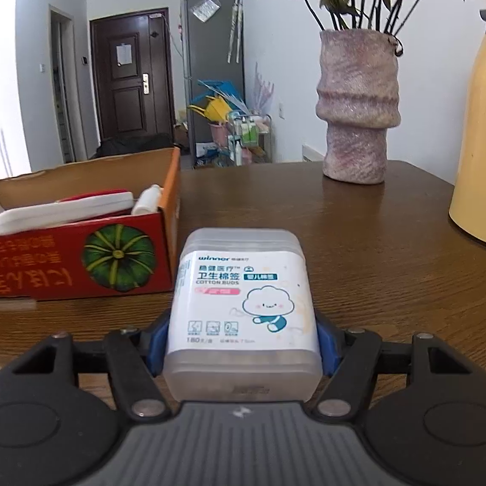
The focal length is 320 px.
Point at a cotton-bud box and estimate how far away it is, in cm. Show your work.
Position in the image: (240, 307)
Opposite edges: (170, 314), (315, 315)
Apparent span = √((315 - 170)² + (315 - 314)²) = 145 px
Actual span ≈ 5.4 cm
Distance from the camera = focal length × actual span / apparent span = 320 × 5.4 / 145 = 11.9 cm
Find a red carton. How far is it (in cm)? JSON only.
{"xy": [42, 262], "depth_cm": 21.2}
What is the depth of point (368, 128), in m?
0.415
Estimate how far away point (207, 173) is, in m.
0.522
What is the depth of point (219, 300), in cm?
11.7
